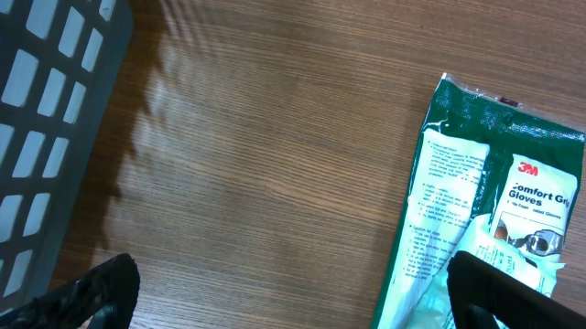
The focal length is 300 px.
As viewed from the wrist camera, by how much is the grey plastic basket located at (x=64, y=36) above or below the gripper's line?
Roughly 6.5 cm up.
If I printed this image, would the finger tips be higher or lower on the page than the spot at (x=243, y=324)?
The finger tips are higher in the image.
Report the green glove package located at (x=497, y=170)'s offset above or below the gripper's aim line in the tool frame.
Move the gripper 3.4 cm down.
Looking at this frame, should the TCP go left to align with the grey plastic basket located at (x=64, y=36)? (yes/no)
yes
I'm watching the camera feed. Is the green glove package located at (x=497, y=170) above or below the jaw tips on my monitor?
The green glove package located at (x=497, y=170) appears above the jaw tips in the shot.
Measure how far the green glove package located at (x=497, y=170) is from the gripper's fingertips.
21.4 cm.
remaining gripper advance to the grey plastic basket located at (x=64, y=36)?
About 10.8 cm, forward only.
